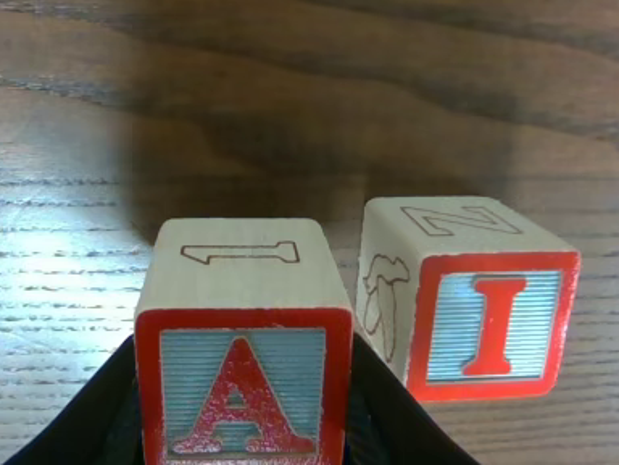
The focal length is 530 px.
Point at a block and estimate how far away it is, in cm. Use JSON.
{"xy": [469, 273], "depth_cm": 9.0}
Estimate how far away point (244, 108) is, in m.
0.108
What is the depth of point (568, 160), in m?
0.118
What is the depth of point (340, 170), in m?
0.113
